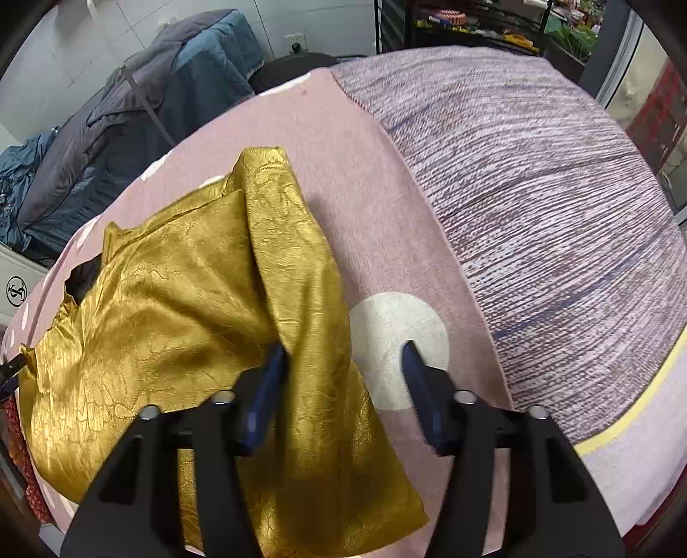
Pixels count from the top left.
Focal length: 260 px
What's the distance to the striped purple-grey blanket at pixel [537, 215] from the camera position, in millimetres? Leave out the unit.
133

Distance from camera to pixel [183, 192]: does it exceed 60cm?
No.

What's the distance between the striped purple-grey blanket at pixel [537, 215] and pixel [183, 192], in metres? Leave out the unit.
0.325

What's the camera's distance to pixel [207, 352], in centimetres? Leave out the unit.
13.4

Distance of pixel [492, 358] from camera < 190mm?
Yes.

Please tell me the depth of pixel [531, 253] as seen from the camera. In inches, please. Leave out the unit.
5.3

